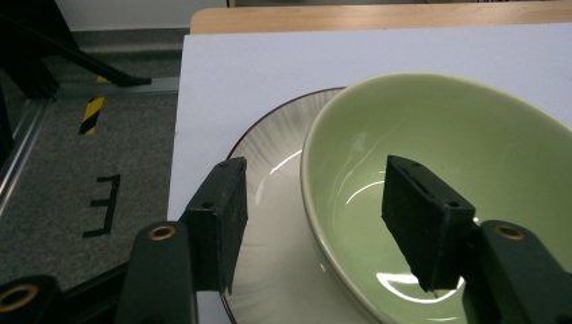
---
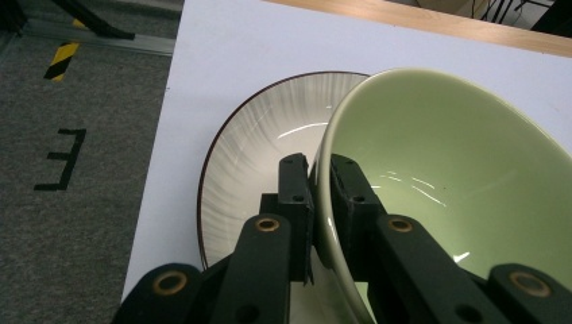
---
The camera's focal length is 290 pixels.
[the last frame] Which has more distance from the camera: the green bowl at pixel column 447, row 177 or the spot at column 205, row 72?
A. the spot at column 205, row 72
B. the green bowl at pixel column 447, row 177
A
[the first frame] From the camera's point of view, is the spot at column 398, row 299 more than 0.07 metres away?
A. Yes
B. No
A
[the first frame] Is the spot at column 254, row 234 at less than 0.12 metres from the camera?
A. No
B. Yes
A
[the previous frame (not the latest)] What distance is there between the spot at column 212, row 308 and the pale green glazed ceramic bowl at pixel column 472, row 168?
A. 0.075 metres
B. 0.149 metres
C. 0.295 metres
B
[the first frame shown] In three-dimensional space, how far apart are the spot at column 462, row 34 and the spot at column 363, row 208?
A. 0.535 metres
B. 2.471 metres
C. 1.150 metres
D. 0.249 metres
D
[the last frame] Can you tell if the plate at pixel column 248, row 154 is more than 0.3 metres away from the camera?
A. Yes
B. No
B
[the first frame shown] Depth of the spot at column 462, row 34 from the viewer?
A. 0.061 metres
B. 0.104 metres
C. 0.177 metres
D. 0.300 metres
D
